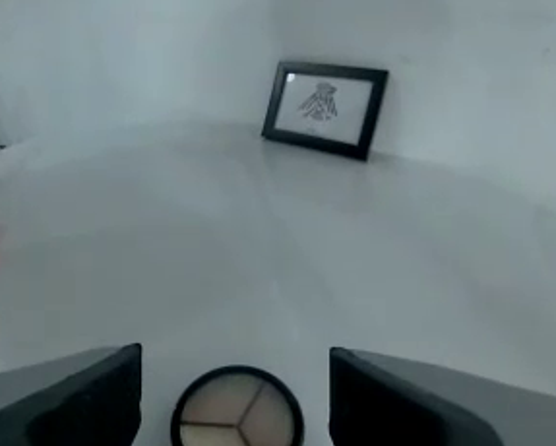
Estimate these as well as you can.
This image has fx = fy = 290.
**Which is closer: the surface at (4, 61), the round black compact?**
the round black compact

